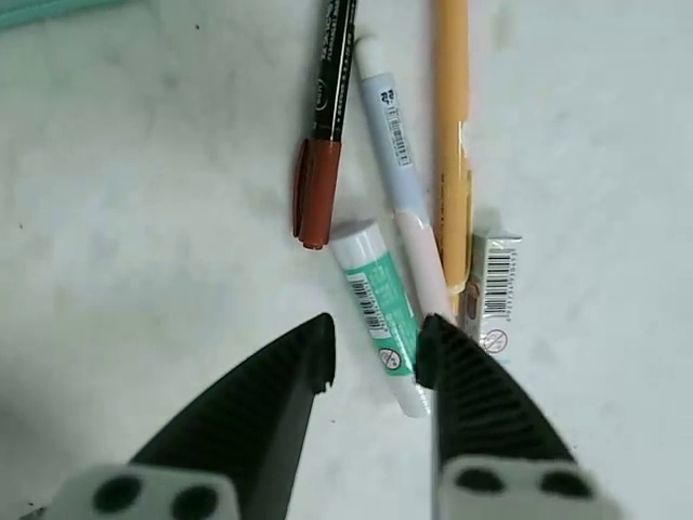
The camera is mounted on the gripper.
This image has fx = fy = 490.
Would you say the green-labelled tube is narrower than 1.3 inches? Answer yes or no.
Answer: yes
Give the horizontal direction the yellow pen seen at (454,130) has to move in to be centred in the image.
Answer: left
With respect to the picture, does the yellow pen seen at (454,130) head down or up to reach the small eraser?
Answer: down
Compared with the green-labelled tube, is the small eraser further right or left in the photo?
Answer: right
